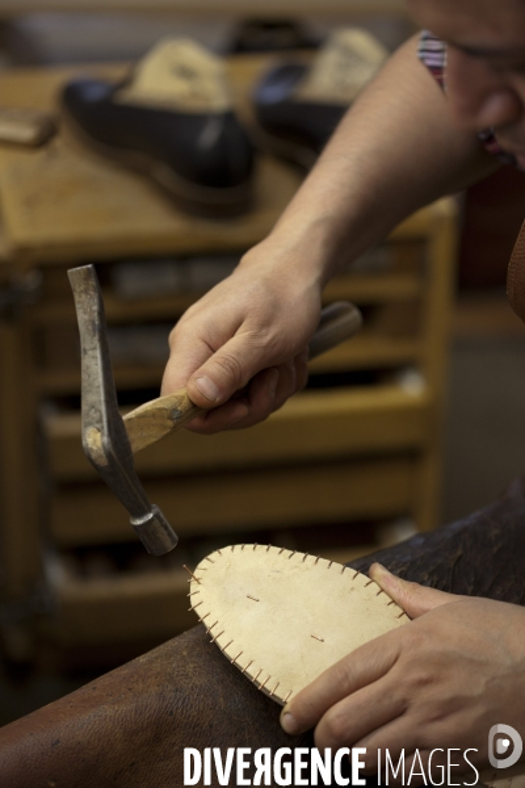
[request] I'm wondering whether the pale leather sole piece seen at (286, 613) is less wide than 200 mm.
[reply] yes
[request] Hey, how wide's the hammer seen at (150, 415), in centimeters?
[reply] It measures about 15.9 cm.
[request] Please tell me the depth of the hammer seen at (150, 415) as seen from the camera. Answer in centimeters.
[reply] It's 87.4 cm away.
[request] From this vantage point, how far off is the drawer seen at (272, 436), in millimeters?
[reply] Somewhere near 1417 mm.
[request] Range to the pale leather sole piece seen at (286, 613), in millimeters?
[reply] Approximately 855 mm.
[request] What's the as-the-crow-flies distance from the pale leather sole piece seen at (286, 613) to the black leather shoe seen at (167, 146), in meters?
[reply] Roughly 0.619 m.
